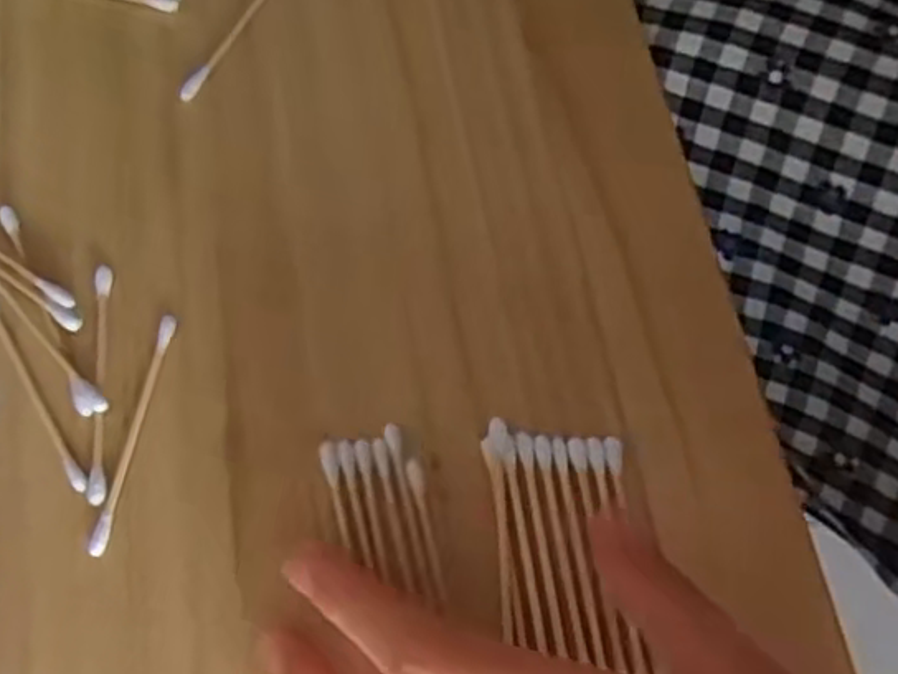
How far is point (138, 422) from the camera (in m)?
0.28
